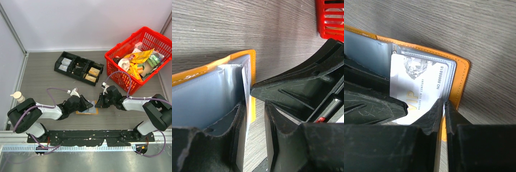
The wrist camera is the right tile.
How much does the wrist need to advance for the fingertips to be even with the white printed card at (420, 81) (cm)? Around 1.3 cm forward.
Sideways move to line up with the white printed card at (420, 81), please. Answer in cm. Something like 2.3 cm left.
